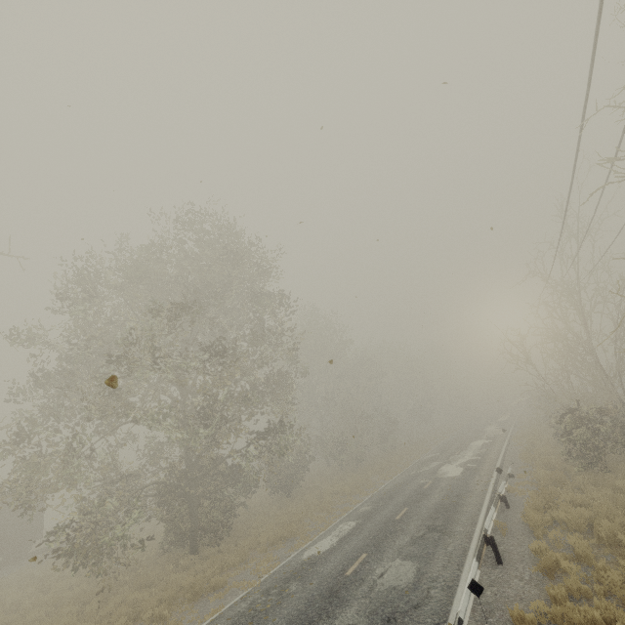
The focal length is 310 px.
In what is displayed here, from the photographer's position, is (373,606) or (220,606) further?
(220,606)

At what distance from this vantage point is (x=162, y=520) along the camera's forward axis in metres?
17.2

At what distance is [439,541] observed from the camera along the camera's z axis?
11.3 m

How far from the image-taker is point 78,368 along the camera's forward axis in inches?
628

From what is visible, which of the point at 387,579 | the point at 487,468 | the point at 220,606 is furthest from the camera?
the point at 487,468

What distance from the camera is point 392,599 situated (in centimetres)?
850

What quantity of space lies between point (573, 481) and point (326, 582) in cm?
1243

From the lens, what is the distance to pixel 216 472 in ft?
63.2

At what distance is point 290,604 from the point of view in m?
9.32

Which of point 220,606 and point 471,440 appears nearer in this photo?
point 220,606

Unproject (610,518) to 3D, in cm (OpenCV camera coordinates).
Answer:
(952, 656, 997)

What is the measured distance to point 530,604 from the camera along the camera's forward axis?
6.92 metres

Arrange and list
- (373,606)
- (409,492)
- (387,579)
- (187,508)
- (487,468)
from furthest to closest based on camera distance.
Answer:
(487,468) > (409,492) > (187,508) > (387,579) > (373,606)

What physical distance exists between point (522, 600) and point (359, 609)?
4.05m

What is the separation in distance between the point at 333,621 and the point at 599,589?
635 centimetres

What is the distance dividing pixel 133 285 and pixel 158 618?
1460 cm

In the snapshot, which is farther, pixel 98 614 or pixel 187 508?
pixel 187 508

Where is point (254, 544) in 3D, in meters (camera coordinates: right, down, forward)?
(-2.94, 11.74, 15.82)

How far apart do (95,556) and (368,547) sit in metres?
10.7

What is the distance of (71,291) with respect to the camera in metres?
14.4
